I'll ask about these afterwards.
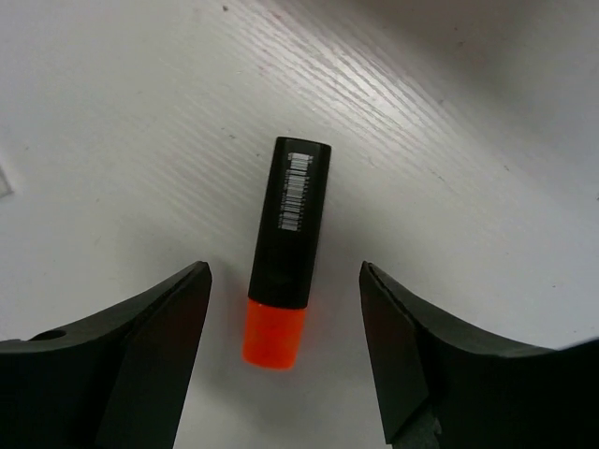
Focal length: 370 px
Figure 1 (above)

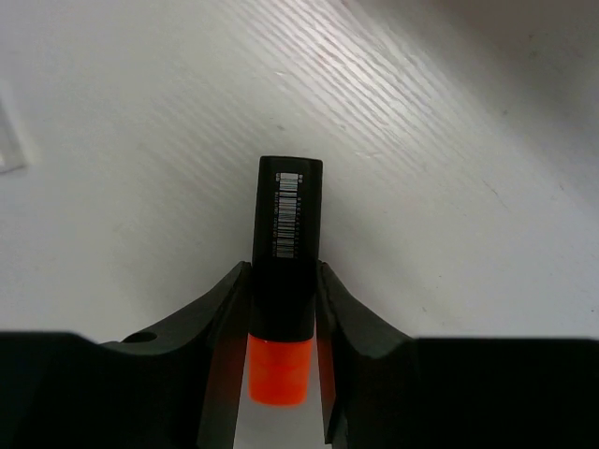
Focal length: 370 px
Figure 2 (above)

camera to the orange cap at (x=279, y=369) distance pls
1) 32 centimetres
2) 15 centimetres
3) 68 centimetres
2)
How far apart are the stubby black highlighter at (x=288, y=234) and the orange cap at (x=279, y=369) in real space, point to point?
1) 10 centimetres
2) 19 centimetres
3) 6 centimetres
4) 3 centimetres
3)
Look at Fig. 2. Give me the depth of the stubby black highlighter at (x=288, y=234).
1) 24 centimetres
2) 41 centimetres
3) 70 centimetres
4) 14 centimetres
4)
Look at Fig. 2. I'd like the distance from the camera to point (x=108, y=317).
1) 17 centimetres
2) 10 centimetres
1)
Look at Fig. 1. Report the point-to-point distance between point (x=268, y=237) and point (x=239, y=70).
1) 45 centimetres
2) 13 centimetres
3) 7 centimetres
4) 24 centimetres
3)
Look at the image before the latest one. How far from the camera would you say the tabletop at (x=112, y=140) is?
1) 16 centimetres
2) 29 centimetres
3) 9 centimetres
1)
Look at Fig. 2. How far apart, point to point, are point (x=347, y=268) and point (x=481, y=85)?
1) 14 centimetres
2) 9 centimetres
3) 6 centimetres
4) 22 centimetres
2)
